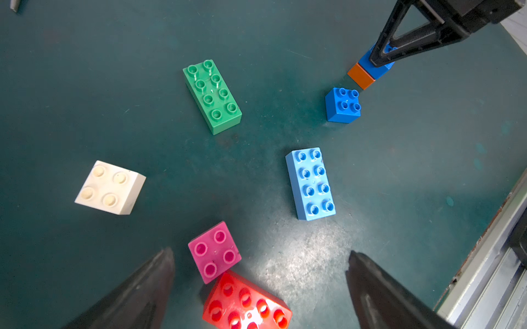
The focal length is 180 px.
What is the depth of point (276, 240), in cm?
17.3
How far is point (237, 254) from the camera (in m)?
0.146
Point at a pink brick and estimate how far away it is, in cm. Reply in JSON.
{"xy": [213, 252], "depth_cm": 14.2}
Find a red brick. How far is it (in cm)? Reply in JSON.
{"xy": [247, 304], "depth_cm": 13.7}
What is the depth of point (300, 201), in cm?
17.3
